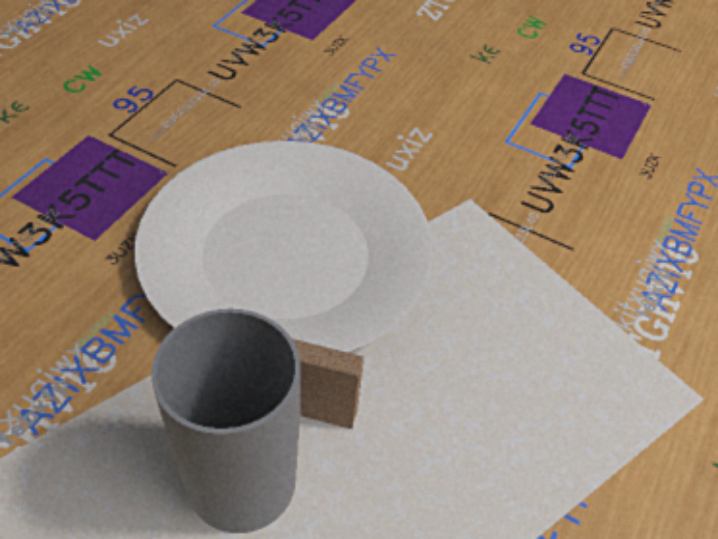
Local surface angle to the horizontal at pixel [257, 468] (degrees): 89
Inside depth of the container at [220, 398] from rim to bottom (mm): 115
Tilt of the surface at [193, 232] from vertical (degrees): 69
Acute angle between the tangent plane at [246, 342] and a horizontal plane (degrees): 90
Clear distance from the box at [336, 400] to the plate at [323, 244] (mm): 10
